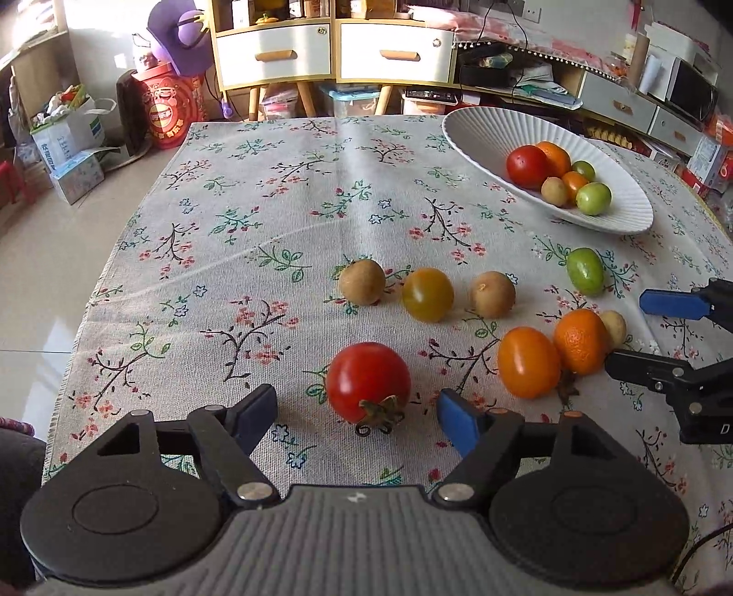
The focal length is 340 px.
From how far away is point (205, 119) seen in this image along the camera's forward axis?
3.467 feet

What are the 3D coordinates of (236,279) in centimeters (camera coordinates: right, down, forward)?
(-7.3, -2.1, 19.9)

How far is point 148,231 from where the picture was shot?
228 mm

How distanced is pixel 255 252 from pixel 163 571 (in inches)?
7.70

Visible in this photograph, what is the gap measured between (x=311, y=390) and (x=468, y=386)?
0.077 metres

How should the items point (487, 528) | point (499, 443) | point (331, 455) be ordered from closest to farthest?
point (487, 528) → point (499, 443) → point (331, 455)

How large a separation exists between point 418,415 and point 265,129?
0.345m

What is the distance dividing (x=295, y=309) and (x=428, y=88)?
1117mm

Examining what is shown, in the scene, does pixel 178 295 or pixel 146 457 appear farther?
pixel 178 295

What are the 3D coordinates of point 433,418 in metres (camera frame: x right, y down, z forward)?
(0.036, 0.048, 0.151)

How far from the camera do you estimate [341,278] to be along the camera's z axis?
18.0cm

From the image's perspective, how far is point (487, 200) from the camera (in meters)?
0.255

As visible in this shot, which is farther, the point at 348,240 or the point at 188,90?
the point at 188,90

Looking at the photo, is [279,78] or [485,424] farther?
[279,78]

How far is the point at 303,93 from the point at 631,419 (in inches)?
46.34

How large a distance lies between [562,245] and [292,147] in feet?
0.835

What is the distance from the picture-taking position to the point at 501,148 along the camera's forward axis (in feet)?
0.919

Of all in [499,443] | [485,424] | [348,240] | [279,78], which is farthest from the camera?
[279,78]

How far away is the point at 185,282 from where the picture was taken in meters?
0.197

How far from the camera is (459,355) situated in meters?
0.171

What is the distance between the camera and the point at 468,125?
0.888 feet

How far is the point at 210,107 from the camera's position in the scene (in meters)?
1.037

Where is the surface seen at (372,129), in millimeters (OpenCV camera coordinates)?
(17, -193, 320)
